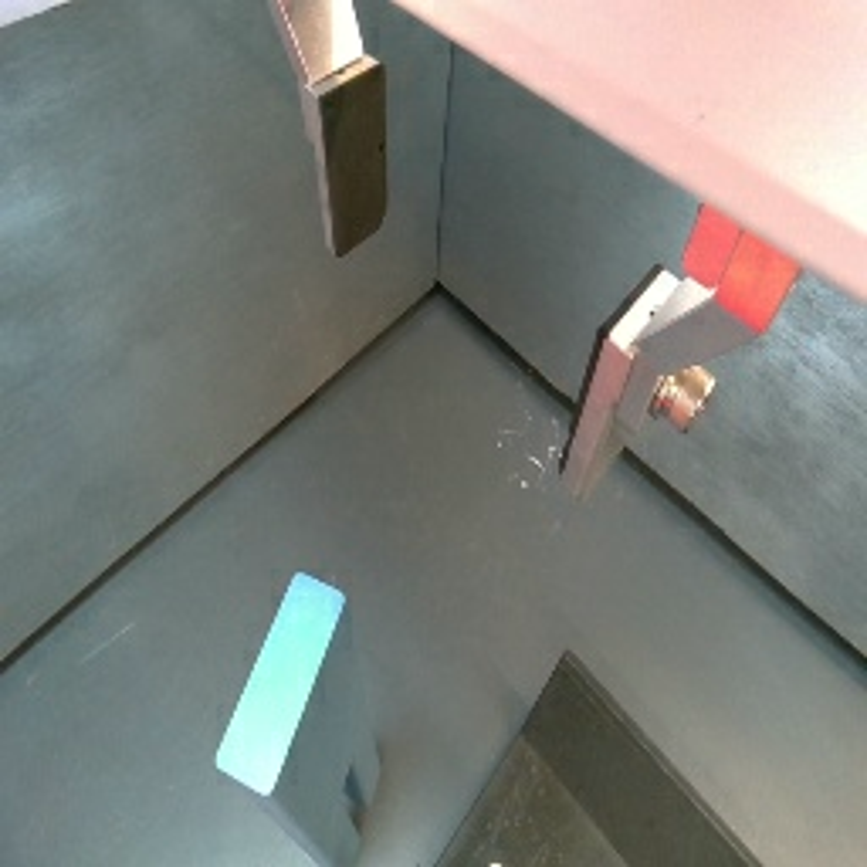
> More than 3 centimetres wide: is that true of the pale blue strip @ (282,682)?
No.
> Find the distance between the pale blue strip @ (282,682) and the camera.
About 130 millimetres.
